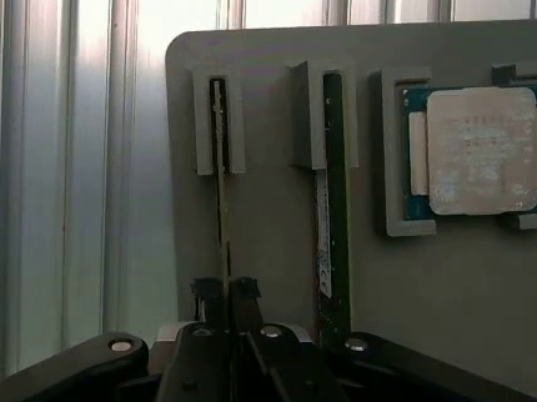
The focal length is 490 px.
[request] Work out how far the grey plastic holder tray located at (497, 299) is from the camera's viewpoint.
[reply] 17.8 cm
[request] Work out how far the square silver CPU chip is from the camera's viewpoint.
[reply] 16.3 cm
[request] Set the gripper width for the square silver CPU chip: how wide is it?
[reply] 3.8 cm
